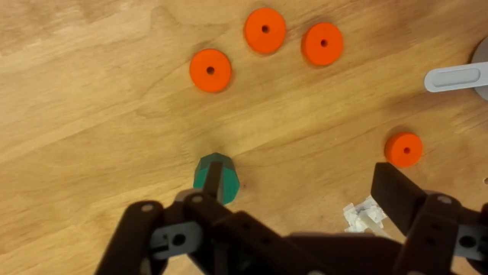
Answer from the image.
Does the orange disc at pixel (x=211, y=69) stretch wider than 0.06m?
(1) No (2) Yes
1
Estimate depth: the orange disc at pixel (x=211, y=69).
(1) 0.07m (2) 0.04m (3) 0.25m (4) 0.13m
3
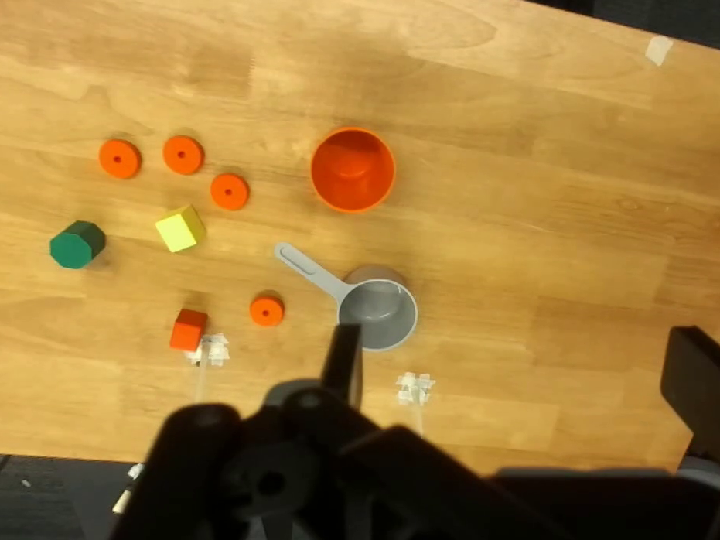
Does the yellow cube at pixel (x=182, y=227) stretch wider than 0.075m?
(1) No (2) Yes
1
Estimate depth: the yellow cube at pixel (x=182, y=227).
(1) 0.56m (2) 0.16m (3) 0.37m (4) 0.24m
1
